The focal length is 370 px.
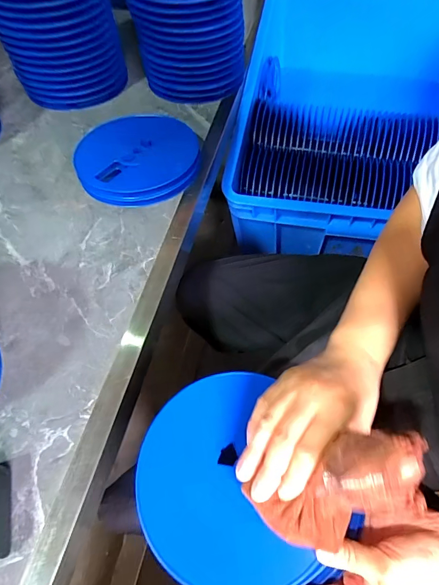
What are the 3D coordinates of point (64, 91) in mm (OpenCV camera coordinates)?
(-246, -327, 668)

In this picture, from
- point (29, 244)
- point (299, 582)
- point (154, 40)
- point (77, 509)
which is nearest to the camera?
point (299, 582)

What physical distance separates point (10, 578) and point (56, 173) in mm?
491

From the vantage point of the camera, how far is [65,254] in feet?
1.630

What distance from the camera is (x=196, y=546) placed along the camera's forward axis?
0.266 meters

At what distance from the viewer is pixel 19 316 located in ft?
1.468

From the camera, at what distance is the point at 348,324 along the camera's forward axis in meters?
0.342

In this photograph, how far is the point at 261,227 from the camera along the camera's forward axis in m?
0.686

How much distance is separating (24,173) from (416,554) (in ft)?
2.137

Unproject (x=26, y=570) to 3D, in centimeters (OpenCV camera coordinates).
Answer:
(-15.0, 22.4, 30.1)

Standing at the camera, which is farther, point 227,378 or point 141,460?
point 227,378

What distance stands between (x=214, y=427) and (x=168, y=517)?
0.255 ft

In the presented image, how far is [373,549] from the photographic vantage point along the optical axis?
0.256 metres

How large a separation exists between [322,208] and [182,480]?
459mm

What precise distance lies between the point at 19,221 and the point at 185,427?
378mm

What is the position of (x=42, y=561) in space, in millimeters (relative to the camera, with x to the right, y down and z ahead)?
(-139, 219, 303)

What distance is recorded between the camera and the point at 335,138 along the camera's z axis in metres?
0.708

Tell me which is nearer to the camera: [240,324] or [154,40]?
[240,324]

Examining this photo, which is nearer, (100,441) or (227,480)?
(227,480)

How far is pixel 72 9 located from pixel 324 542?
733mm

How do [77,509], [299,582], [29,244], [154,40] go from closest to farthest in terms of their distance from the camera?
1. [299,582]
2. [77,509]
3. [29,244]
4. [154,40]

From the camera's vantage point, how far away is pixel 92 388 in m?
0.388

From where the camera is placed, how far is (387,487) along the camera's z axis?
0.677 ft
